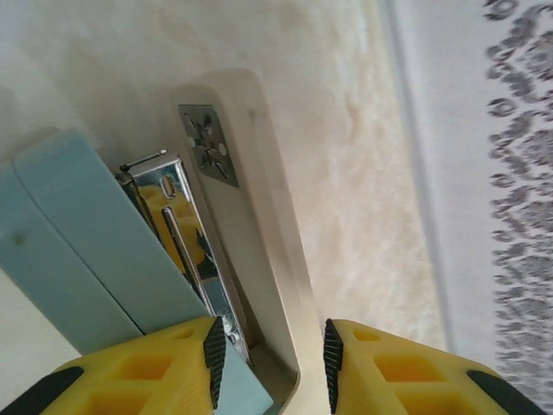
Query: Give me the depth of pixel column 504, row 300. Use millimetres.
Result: Maybe 331 mm.
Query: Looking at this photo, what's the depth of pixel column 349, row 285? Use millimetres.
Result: The camera is 207 mm from pixel column 349, row 285.
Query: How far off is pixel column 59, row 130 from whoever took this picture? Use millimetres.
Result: 91 mm or so.
